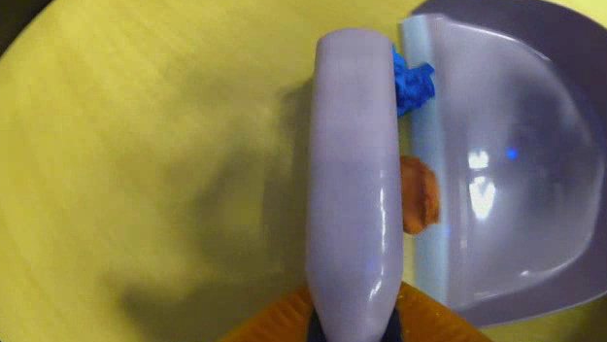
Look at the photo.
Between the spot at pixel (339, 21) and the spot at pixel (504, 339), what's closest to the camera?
the spot at pixel (504, 339)
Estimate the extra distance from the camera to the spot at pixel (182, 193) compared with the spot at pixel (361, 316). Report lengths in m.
roughly 0.091 meters
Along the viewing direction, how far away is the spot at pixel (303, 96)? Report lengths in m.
roughly 0.185 meters
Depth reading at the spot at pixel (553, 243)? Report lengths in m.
roughly 0.137 meters
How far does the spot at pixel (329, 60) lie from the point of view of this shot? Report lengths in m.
roughly 0.134 meters
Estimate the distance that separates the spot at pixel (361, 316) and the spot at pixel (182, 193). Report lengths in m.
roughly 0.137 meters
